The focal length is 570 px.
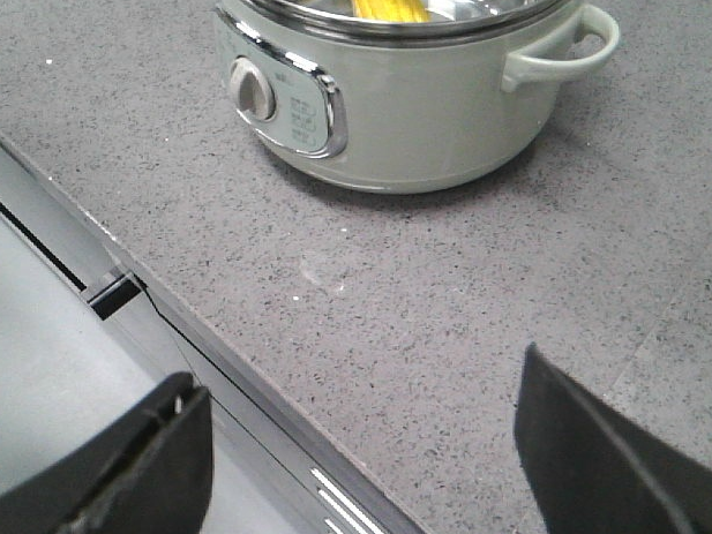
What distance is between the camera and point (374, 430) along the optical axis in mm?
316

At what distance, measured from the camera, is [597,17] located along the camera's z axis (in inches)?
12.94

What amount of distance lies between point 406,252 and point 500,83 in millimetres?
122

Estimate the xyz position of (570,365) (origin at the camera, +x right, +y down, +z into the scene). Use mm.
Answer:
(126, 57, 338)

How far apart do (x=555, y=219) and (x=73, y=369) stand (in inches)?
37.27

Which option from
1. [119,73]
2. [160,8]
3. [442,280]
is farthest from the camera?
[160,8]

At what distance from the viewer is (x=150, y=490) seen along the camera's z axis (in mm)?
88

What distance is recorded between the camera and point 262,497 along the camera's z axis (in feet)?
3.285

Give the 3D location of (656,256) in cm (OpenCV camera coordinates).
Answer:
(19.8, -0.7, 38.1)

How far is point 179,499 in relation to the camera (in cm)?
9.9

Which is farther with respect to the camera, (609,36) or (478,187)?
(478,187)

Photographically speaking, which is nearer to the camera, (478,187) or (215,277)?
(215,277)

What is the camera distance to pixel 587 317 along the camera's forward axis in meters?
0.356

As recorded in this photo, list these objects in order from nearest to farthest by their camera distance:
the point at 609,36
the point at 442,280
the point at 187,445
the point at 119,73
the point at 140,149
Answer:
1. the point at 187,445
2. the point at 609,36
3. the point at 442,280
4. the point at 140,149
5. the point at 119,73

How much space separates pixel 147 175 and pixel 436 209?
217 millimetres

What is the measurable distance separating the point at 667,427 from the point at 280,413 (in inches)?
8.53

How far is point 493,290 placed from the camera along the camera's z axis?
1.203 feet

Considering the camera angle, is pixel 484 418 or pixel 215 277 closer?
pixel 484 418

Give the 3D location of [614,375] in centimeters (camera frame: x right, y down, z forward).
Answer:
(14.9, 6.2, 33.4)

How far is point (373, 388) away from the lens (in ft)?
1.082

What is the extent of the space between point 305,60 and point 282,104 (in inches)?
1.37

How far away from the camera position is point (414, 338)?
348mm

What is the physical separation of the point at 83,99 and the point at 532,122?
36.0 cm
